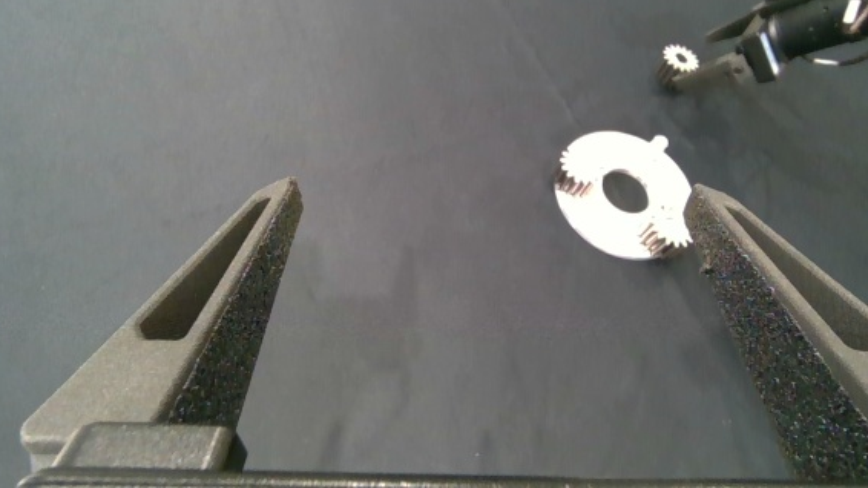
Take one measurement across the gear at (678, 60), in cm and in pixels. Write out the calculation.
True size ≈ 4.5 cm
Edges: (658, 78), (690, 51)
Apparent size = √((690 − 658)² + (78 − 51)²) = 42 px
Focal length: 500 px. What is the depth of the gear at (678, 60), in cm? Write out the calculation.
Distance = focal length × true size / apparent size = 500 × 4.5 / 42 = 53.6 cm
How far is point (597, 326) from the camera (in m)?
0.414
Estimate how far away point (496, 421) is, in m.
0.366
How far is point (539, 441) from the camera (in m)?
0.363
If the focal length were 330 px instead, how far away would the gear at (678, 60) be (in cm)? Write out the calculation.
Distance = focal length × true size / apparent size = 330 × 4.5 / 42 = 35.4 cm
